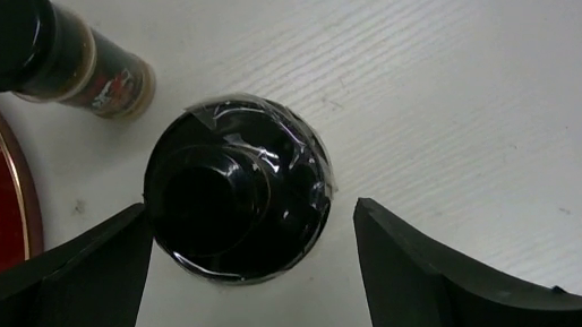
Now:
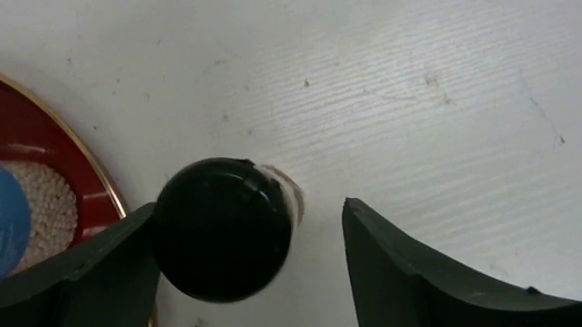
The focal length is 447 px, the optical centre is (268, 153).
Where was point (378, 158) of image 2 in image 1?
[212, 25]
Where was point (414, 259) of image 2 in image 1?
on the gripper
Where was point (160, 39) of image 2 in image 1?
out of view
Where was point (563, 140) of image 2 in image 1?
out of view
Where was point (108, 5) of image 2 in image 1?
out of view
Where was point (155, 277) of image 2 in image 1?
on the gripper
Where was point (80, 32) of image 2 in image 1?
out of view
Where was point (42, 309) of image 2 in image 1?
on the gripper
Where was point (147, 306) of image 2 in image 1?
on the gripper
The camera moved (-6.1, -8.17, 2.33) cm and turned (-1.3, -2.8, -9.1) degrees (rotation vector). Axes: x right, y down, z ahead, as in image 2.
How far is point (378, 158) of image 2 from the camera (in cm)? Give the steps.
Match in image 1: (212, 25)
Lens distortion: small
With the camera's turn undone = (212, 25) rotated by (1.3, 2.8, 9.1) degrees = (255, 9)
Disparity in y = 9 - 158 = -149 px
Pixels from centre = 9 - 153 = -144 px
Depth = (focal length * move down - pixels from centre * move ahead) / disparity = (447 * (-8.17) - (-144) * 2.33) / (-149) = (-3651.99 - (-335.52)) / (-149) = -3316.47 / (-149) = 22.3 cm
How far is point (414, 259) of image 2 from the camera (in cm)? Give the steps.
Match in image 1: it moves with the camera, so can't triangulate
Depth: about 9.1 cm
